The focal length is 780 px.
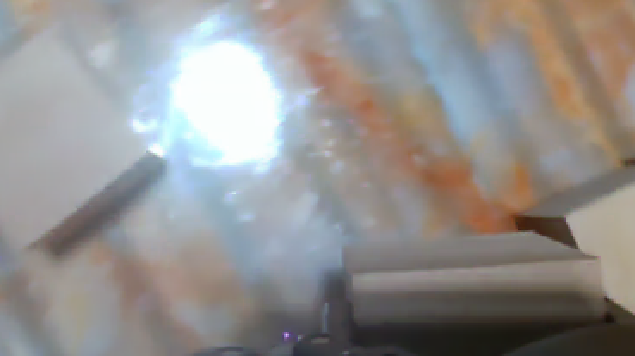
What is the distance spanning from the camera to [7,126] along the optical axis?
0.282m

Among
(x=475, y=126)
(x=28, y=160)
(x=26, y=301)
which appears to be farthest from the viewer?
(x=475, y=126)

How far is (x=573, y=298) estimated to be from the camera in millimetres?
176

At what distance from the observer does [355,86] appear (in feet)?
1.170

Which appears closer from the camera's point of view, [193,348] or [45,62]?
[45,62]

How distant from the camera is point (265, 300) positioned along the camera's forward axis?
0.349 m

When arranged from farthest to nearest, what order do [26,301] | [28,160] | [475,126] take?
1. [475,126]
2. [26,301]
3. [28,160]

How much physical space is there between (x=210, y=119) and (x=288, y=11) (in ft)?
0.201

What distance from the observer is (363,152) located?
0.356 meters

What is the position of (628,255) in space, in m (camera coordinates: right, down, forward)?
(0.123, 0.030, 0.307)

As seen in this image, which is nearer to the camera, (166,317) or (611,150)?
(166,317)

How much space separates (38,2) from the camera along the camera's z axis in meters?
0.344

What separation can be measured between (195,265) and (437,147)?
0.402 ft

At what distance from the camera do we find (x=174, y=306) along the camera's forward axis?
1.134 ft

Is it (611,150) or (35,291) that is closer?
(35,291)

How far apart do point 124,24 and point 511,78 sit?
0.180m

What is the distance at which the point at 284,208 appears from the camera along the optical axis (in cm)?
35.2

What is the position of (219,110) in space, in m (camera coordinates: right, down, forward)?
(-0.044, -0.030, 0.350)

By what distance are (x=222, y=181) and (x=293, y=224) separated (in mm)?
37

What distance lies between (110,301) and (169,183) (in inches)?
2.22

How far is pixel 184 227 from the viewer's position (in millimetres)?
347

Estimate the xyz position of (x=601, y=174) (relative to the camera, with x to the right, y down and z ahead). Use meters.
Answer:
(0.134, -0.002, 0.365)

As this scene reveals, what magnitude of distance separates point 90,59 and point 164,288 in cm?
10.6
